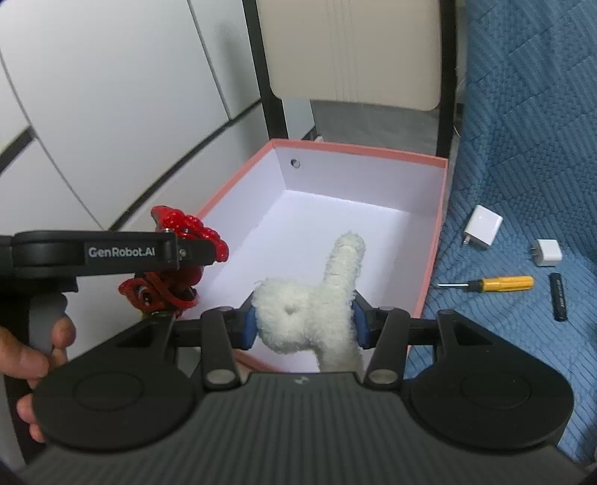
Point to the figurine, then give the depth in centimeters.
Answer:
(168, 287), 20.2 centimeters

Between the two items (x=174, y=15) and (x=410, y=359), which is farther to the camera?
(x=174, y=15)

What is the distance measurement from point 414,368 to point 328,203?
1.069ft

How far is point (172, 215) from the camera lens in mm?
196

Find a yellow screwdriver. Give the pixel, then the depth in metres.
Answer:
(500, 284), 0.306 metres

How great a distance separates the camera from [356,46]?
0.33 m

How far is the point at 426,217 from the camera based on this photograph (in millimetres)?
433

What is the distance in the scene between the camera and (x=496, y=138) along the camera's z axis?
11.70 inches

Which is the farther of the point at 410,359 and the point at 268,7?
the point at 268,7

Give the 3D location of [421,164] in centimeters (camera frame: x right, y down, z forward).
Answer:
(17.8, -10.7, 37.1)

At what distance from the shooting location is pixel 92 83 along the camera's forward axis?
29.5 cm

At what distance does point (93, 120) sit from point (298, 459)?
48.9cm

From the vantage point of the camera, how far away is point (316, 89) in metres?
0.42

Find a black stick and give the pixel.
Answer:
[558,297]

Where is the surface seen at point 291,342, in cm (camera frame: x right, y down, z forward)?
(-0.3, 4.6, 11.6)

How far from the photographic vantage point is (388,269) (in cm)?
38.6

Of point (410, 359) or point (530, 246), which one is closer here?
point (410, 359)

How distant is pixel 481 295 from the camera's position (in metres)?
0.32

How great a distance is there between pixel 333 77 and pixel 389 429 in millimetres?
458

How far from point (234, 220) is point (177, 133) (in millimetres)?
212

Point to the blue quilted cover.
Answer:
(522, 187)

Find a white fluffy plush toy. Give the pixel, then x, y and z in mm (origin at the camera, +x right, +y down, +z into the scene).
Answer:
(317, 313), at (8, 33, 118)
